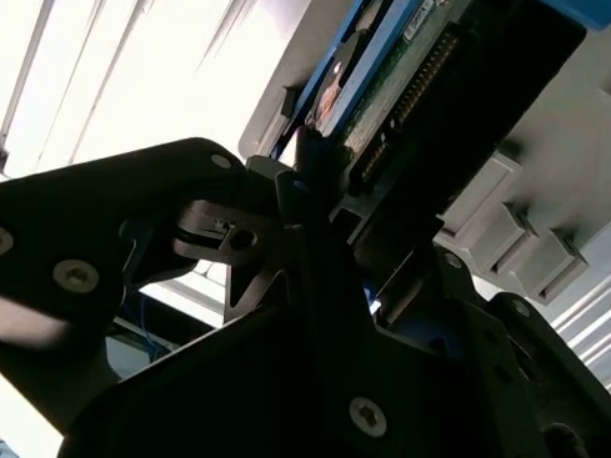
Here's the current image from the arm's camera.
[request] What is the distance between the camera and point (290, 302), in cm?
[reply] ~8.8 centimeters
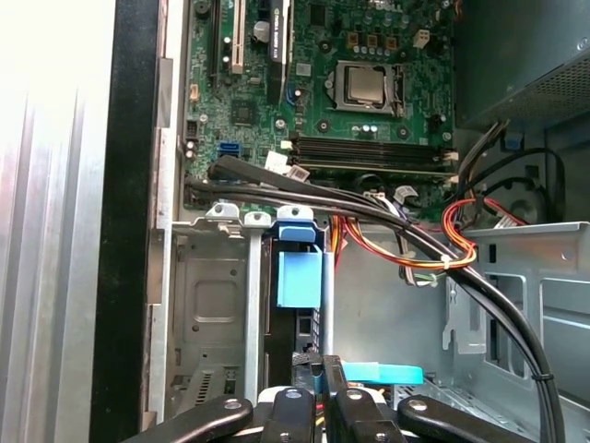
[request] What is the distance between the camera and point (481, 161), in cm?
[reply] ~34.6 centimeters
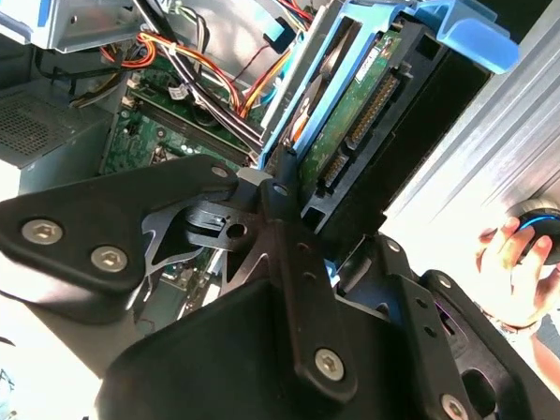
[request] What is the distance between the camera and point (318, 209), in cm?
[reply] ~12.1 centimeters
